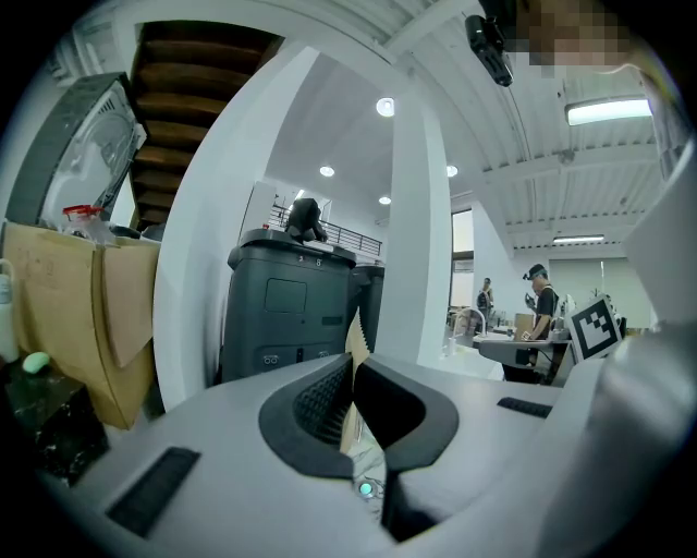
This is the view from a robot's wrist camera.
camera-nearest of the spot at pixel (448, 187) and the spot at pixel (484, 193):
The spot at pixel (448, 187)
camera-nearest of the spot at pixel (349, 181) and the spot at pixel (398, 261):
The spot at pixel (398, 261)
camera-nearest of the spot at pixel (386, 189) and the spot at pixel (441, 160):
The spot at pixel (441, 160)
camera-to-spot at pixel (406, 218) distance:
28.5 inches
